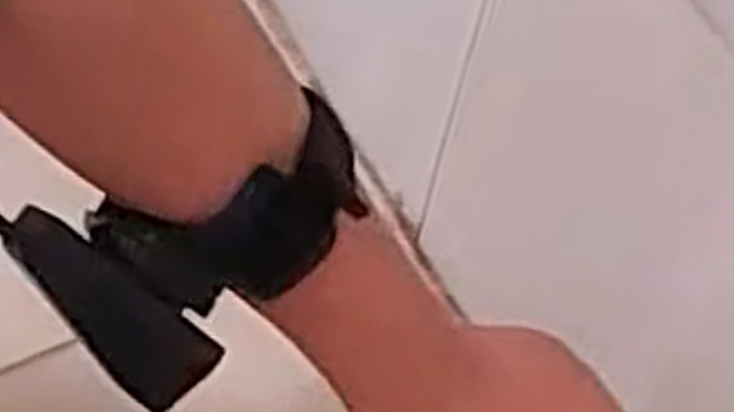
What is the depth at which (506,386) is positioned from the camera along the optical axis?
0.464m

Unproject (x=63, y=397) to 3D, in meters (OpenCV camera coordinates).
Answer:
(-0.138, 0.087, 0.638)

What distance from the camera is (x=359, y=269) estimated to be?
447 millimetres

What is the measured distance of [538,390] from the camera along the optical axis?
1.556 feet

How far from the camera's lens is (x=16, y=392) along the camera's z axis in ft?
2.106

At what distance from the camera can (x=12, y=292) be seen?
0.695 m

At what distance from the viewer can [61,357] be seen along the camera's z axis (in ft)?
2.142

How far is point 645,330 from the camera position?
54.1 centimetres

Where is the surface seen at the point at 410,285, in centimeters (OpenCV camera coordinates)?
(1.4, 2.6, 45.9)

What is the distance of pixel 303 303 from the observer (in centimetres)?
44.1

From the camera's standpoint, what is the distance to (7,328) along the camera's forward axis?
697mm
